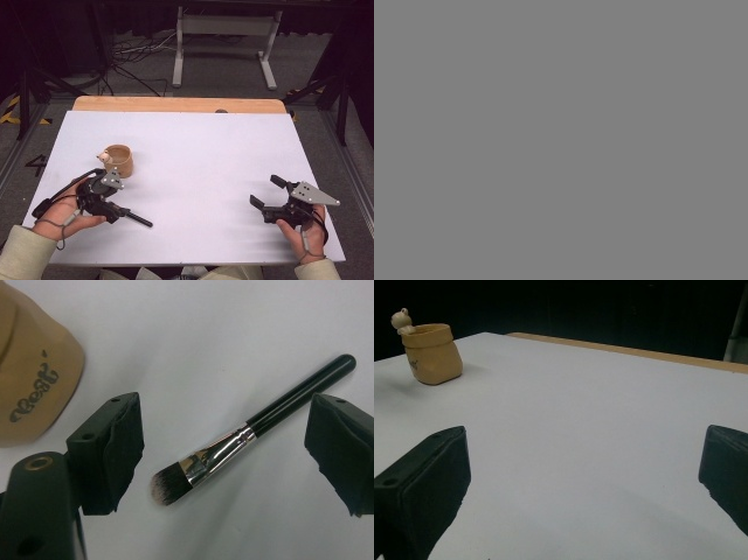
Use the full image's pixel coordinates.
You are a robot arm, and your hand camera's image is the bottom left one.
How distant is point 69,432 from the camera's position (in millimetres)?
162

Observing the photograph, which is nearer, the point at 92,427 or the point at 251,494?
the point at 92,427

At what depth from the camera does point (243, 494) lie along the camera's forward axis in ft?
0.467

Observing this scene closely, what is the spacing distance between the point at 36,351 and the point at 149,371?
59 millimetres

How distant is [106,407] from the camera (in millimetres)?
96

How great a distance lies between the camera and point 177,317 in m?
0.164

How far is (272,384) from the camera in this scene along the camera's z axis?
0.489ft

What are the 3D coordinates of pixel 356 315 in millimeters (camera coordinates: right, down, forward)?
(106, -65, 148)

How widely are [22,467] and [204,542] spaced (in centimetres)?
10.4

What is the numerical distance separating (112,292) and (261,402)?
123 mm

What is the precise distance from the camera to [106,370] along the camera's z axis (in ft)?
0.541

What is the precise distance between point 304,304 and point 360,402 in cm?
7.1

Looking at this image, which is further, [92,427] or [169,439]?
[169,439]

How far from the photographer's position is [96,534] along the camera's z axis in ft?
0.493

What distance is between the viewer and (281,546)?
0.442 feet

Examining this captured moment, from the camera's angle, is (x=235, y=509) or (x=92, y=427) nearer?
(x=92, y=427)

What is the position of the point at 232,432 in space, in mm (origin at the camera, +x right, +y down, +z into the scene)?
(27, 7, 144)
